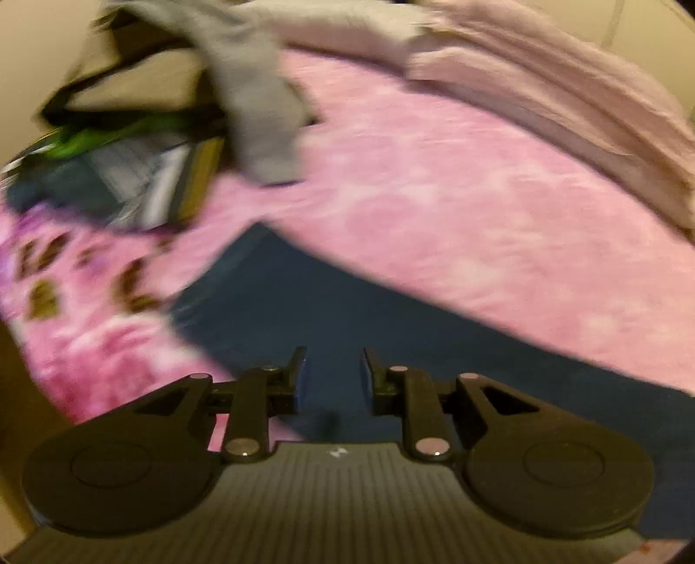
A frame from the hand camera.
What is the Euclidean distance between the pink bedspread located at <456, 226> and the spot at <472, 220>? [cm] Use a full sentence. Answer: The distance of the pink bedspread located at <456, 226> from the spot at <472, 220> is about 2.7 cm.
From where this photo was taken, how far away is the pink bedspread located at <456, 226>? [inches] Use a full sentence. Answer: The pink bedspread located at <456, 226> has a depth from the camera of 13.7 in.
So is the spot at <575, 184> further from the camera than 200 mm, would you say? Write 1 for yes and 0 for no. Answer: 1
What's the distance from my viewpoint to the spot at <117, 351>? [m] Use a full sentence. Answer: The range from the camera to the spot at <117, 351> is 0.220 m.
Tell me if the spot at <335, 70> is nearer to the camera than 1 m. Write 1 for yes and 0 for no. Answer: 1
